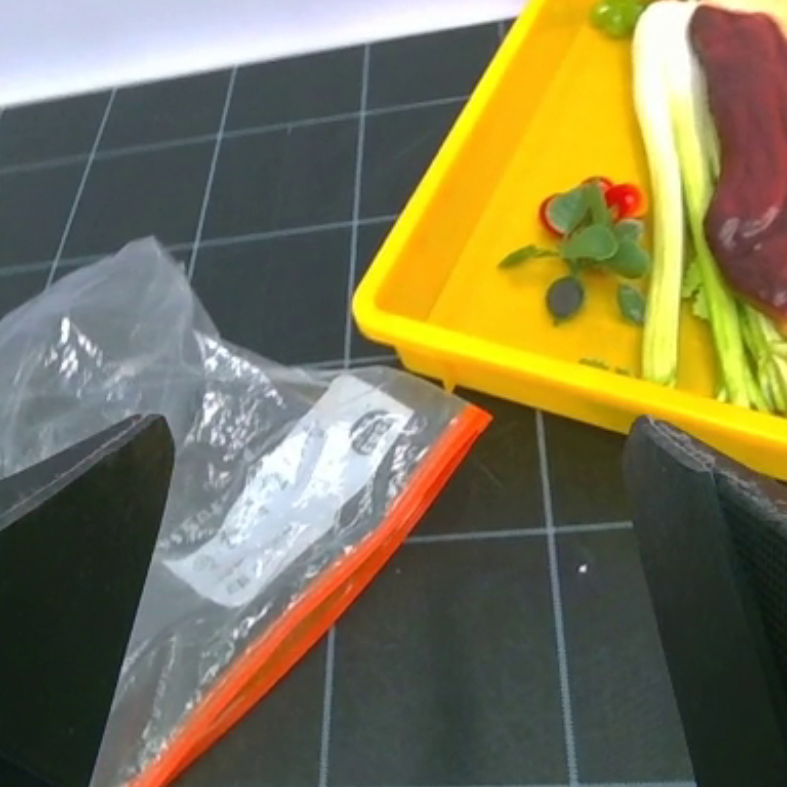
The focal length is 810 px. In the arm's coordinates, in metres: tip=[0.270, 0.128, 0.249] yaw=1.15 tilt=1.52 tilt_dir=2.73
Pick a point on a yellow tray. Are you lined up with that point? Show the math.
Yellow tray: at (544, 123)
Going straight down, the gripper lands at: (531, 720)
Offset right in the image ≈ 0.042 m
Offset up in the image ≈ 0.359 m
Image right, in the arm's axes = (cos(yaw), sin(yaw)) = (cos(1.15), sin(1.15)) = (0.408, 0.913)
Image up, in the arm's axes = (-sin(yaw), cos(yaw)) = (-0.913, 0.408)
Move = offset right · image right + offset up · image up = 0.042 · (0.408, 0.913) + 0.359 · (-0.913, 0.408) = (-0.311, 0.185) m
New position = tip + move = (0.270, 0.128) + (-0.311, 0.185) = (-0.041, 0.313) m
Distance to move = √((-0.311)² + 0.185²) = 0.362 m
Lined up (within 0.02 m)? 0.362 ≥ 0.02, so no
